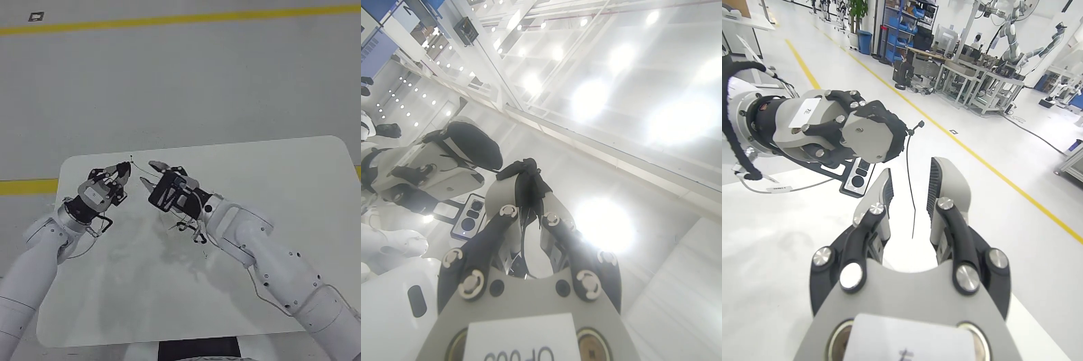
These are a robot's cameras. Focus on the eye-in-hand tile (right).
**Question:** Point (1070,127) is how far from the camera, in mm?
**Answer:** Depth: 4072 mm.

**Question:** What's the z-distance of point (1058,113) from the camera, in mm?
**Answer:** 4687 mm.

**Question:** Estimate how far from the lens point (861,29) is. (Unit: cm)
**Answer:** Maybe 432.9 cm.

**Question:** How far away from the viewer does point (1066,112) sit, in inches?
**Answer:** About 189.7 in from the camera.

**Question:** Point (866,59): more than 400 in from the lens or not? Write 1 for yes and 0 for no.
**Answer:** 0

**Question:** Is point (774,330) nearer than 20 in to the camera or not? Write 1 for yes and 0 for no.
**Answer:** 1

